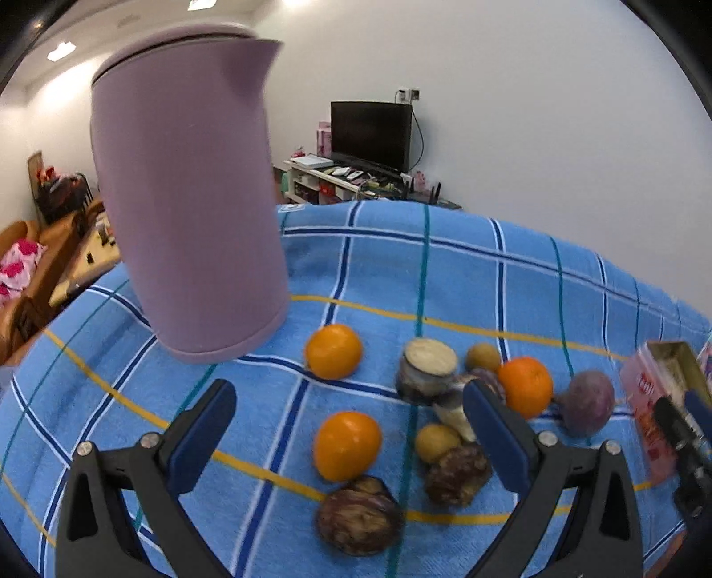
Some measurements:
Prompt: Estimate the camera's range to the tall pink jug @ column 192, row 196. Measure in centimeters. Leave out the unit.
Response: 12.4

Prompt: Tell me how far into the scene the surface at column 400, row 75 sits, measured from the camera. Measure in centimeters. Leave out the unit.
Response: 127.0

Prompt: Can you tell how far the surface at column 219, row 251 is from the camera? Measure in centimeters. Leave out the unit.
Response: 15.3

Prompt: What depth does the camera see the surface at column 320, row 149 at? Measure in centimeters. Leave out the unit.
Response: 208.0

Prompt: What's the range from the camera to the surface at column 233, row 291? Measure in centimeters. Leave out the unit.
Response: 17.4

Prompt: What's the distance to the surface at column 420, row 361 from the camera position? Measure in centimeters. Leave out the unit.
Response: 15.7

